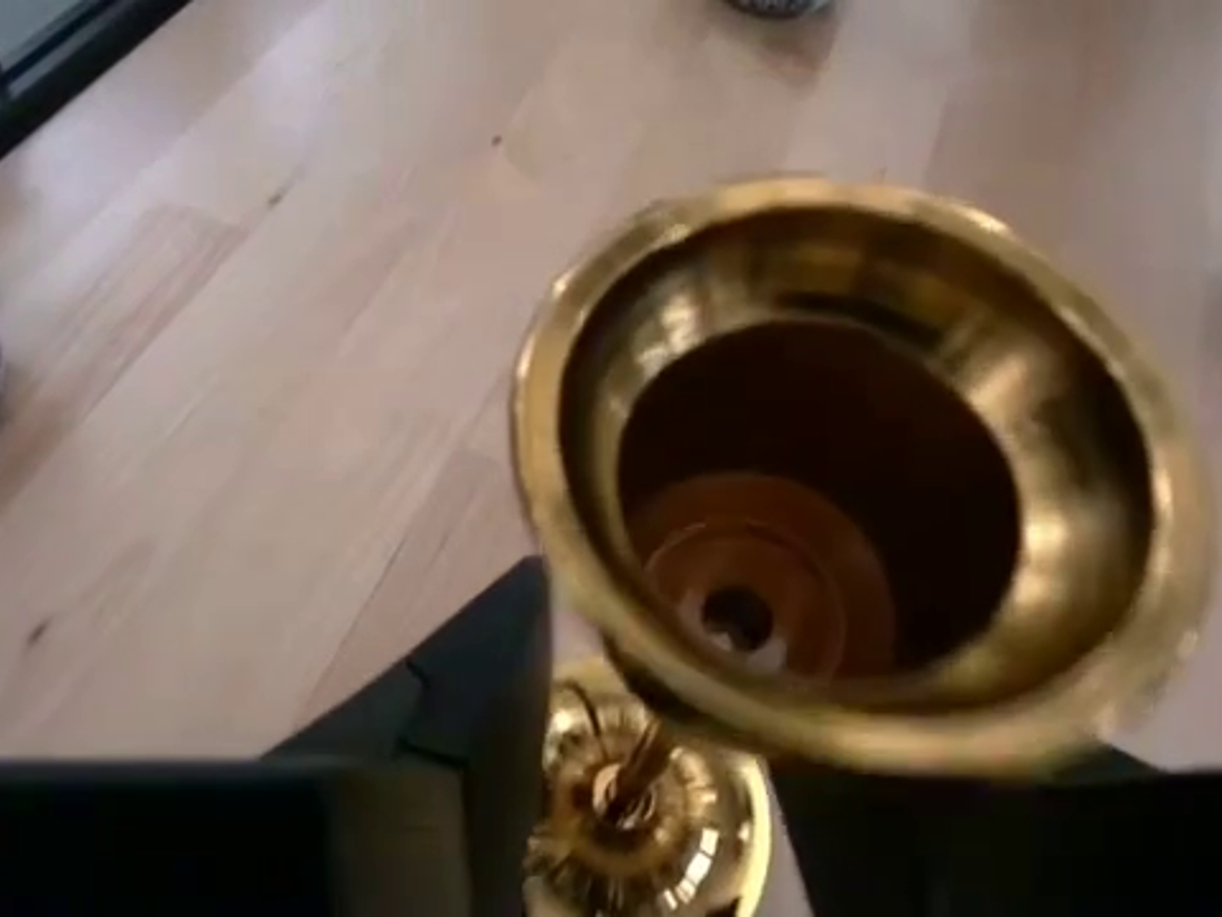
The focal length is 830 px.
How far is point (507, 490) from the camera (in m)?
0.21
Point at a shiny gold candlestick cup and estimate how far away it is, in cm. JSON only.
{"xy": [864, 482], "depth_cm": 8.1}
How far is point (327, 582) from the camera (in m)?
0.20
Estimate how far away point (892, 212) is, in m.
0.06
